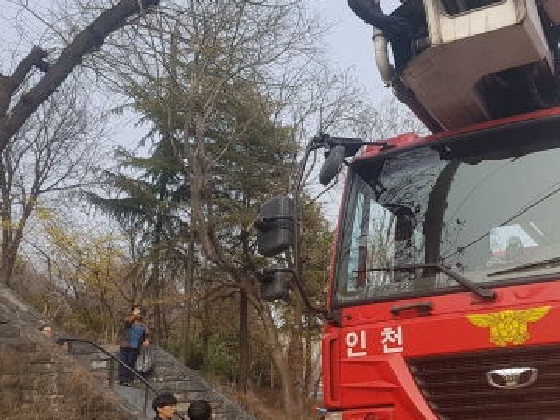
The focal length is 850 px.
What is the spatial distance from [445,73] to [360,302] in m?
1.38

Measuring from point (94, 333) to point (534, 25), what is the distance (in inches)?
1042

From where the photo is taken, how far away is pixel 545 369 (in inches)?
150

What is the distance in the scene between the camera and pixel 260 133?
23.9 m

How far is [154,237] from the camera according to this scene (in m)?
29.6

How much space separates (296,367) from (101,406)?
1973 cm

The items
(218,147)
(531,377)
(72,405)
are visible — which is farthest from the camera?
(218,147)

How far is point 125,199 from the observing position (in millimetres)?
29161

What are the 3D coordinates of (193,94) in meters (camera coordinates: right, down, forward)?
(-1.85, -2.51, 18.71)

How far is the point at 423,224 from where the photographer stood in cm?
469

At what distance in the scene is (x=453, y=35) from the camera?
4510 mm

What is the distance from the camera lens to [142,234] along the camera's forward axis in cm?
2989

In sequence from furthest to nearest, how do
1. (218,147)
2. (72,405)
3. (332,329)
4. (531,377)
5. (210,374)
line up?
(210,374), (218,147), (72,405), (332,329), (531,377)

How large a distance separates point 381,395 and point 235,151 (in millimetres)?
21906

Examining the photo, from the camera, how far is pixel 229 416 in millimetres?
14850

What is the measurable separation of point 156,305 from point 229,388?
4.41 m

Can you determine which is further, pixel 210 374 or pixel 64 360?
pixel 210 374

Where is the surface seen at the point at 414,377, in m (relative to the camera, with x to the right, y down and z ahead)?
(0.68, 0.84, 4.19)

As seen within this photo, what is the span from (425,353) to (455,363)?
6.3 inches

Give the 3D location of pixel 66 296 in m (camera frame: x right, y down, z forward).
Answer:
(-7.79, 3.18, 31.85)

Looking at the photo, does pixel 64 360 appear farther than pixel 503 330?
Yes

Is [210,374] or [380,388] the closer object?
[380,388]

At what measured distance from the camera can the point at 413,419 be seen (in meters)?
4.11
